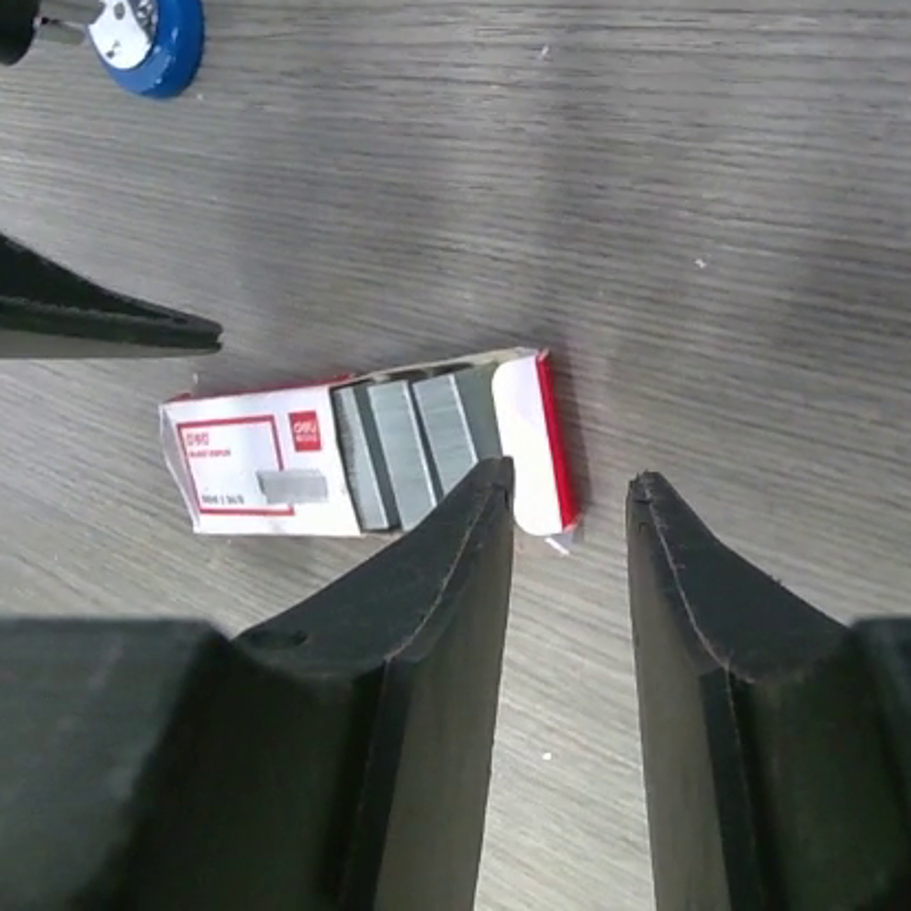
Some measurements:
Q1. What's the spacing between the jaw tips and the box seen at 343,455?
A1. About 8.1 cm

